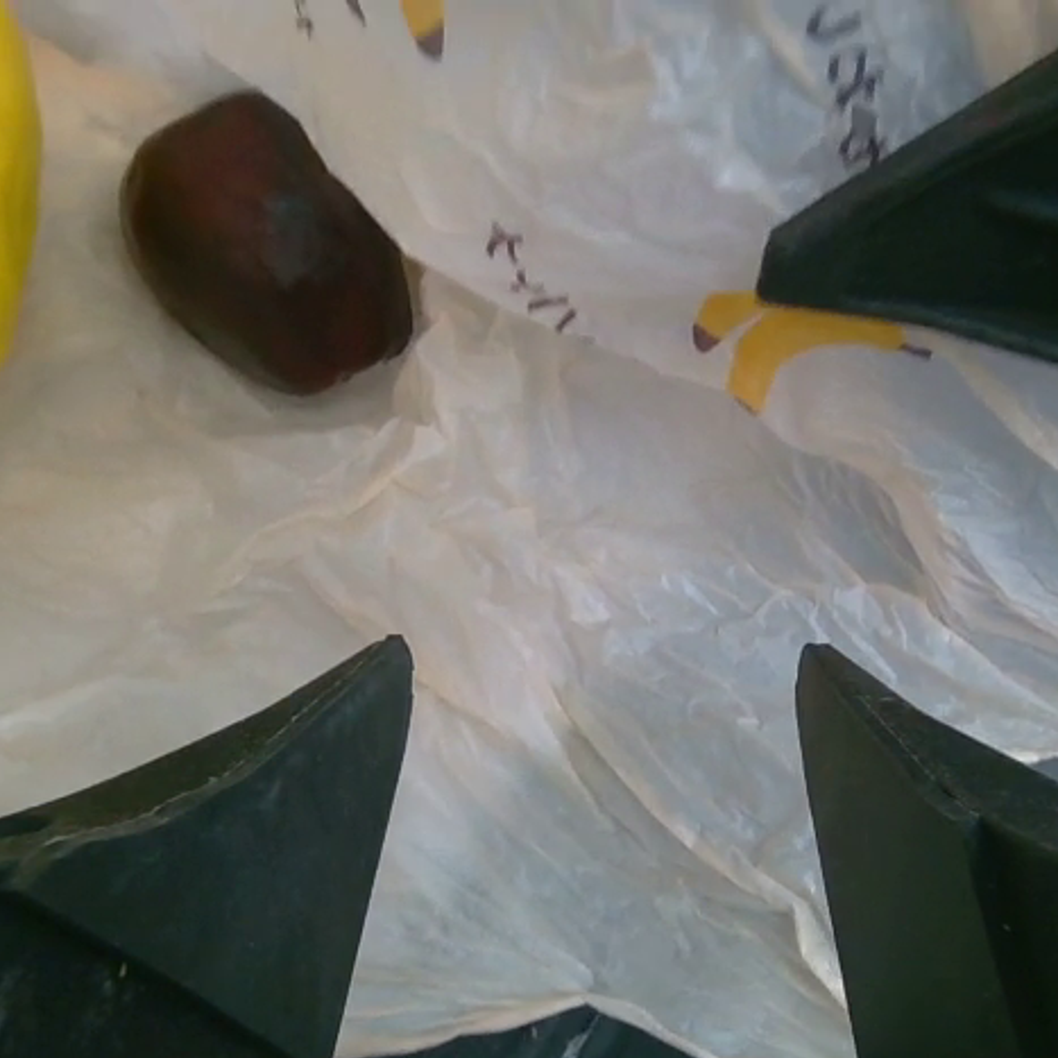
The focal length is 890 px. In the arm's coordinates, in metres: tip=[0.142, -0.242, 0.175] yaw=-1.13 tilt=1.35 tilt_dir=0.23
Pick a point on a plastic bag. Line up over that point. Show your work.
Plastic bag: pixel (173, 549)
Spot straight below the gripper: (245, 773)
Offset right in the image: about -0.032 m
Offset up in the image: about 0.061 m
Image right, in the arm's axes = (cos(yaw), sin(yaw)) = (cos(-1.13), sin(-1.13)) = (0.427, -0.904)
Image up, in the arm's axes = (-sin(yaw), cos(yaw)) = (0.904, 0.427)
Move = offset right * image right + offset up * image up = -0.032 * (0.427, -0.904) + 0.061 * (0.904, 0.427) = (0.041, 0.055) m
Goal = tip + move = (0.142, -0.242) + (0.041, 0.055) = (0.183, -0.187) m
Distance to move = sqrt(0.041^2 + 0.055^2) = 0.069 m
Lined up before the move (within 0.02 m)? 0.069 >= 0.02, so no
